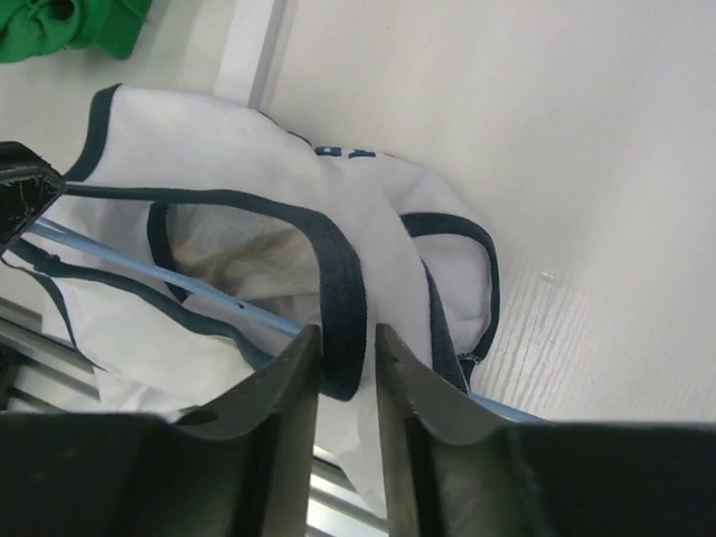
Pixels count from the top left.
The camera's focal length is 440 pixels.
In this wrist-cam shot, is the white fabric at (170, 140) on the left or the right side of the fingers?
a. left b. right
a
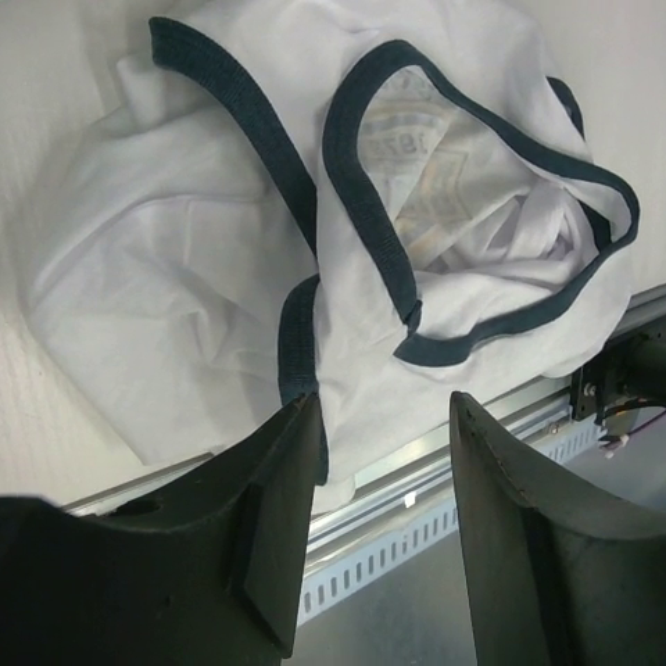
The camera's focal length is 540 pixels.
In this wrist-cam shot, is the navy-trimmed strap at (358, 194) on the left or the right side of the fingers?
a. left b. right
a
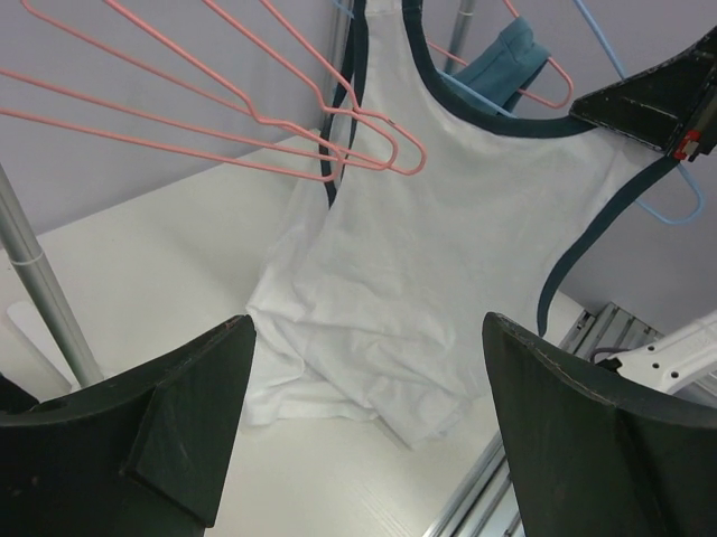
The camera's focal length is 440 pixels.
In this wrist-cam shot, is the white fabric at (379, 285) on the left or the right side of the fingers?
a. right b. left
a
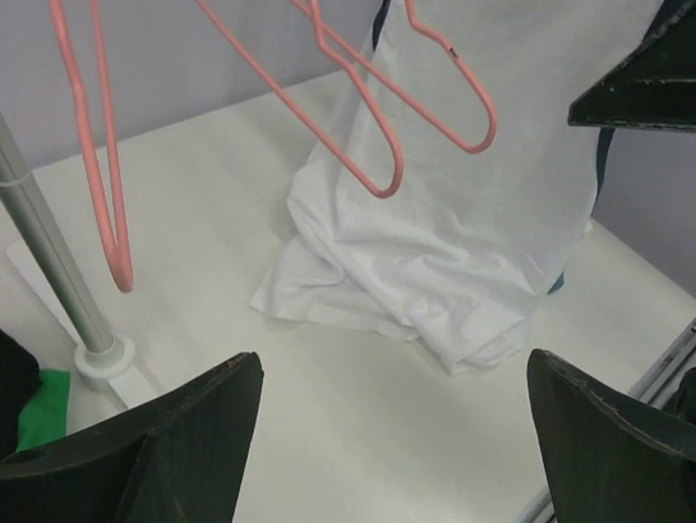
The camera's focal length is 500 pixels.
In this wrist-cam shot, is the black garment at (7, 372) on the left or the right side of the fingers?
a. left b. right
a
